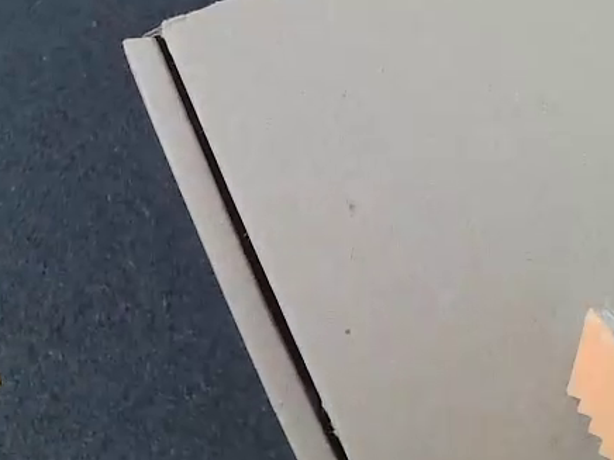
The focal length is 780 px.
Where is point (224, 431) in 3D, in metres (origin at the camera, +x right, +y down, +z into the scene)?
(-0.023, 0.057, 0.214)

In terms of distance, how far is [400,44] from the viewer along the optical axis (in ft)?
0.453

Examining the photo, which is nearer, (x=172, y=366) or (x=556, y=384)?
(x=556, y=384)

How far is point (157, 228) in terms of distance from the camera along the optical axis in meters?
0.219

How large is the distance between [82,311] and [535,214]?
0.135 m

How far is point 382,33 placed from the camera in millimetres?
138

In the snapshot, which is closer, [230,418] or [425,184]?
[425,184]

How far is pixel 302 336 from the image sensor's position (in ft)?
0.426

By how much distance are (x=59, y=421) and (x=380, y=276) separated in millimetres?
125

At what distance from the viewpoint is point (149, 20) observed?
0.741ft

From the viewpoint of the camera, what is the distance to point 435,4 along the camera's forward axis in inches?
5.50

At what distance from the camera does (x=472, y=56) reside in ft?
0.456

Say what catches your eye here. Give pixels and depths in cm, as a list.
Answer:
- box lid (438, 203): 13.5 cm

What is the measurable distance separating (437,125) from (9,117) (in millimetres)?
141

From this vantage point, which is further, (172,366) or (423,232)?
(172,366)

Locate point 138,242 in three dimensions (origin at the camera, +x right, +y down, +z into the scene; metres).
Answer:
(-0.048, 0.004, 0.218)

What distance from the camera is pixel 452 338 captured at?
0.132 meters

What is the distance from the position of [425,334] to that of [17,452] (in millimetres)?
140
